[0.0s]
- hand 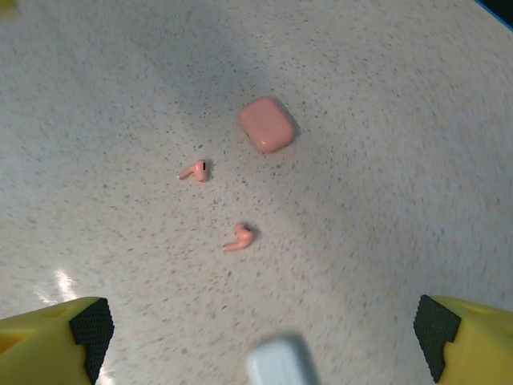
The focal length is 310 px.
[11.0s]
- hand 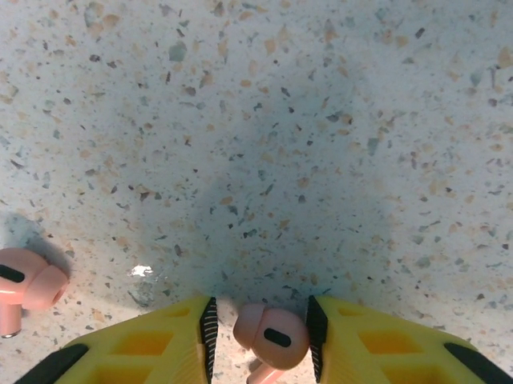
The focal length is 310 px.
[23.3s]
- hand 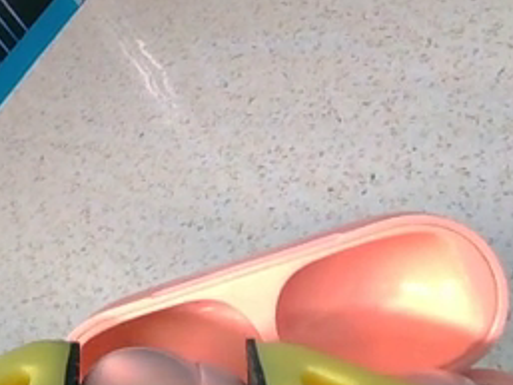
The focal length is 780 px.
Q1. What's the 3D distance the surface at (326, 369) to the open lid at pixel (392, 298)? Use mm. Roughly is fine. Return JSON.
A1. {"estimate_mm": 22}

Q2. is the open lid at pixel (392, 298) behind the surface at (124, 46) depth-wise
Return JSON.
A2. {"estimate": false}

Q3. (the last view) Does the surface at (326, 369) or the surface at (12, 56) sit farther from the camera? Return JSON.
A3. {"estimate": "surface at (12, 56)"}

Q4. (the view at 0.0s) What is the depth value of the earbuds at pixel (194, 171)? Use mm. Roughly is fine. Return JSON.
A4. {"estimate_mm": 313}

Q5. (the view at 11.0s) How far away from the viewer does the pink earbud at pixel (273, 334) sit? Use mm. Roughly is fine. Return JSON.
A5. {"estimate_mm": 83}

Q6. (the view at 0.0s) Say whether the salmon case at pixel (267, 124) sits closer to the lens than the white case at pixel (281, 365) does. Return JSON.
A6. {"estimate": false}

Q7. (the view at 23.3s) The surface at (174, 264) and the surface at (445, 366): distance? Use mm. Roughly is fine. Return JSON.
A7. {"estimate_mm": 413}

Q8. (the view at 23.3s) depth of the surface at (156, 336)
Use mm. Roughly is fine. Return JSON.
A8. {"estimate_mm": 105}

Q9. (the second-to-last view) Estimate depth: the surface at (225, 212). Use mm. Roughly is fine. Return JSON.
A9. {"estimate_mm": 88}

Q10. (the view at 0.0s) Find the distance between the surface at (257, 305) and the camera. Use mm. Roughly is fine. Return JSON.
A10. {"estimate_mm": 278}

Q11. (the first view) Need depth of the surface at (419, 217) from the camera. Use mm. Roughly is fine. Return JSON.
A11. {"estimate_mm": 305}

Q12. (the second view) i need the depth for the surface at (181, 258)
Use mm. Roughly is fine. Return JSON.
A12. {"estimate_mm": 93}

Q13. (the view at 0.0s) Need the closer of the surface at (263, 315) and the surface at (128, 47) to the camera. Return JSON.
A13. {"estimate": "surface at (263, 315)"}

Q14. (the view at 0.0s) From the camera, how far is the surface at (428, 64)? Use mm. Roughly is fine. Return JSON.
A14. {"estimate_mm": 369}

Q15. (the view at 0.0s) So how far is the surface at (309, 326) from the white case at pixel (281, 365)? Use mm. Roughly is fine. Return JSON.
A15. {"estimate_mm": 43}

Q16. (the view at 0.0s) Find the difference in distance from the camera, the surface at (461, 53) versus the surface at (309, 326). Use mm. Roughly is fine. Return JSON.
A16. {"estimate_mm": 103}

